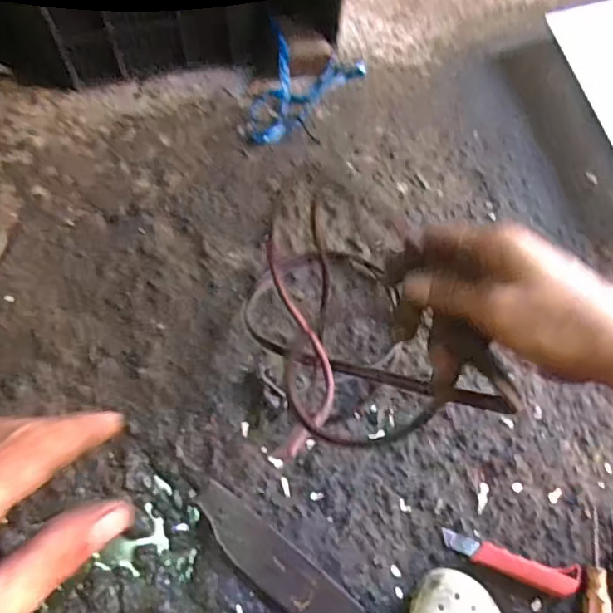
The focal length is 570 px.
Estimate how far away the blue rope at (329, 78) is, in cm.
88.2
